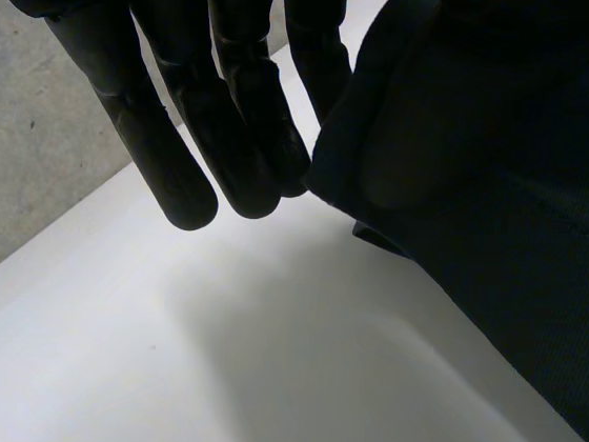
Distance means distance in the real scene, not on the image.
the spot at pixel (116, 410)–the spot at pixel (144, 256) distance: 14 centimetres
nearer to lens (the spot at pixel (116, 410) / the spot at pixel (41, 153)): the spot at pixel (116, 410)
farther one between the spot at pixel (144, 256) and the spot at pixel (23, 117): the spot at pixel (23, 117)
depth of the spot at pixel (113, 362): 30 centimetres
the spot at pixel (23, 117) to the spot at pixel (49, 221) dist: 12 centimetres
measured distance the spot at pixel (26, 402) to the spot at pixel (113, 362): 7 centimetres
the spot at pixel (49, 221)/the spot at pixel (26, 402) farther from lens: the spot at pixel (49, 221)
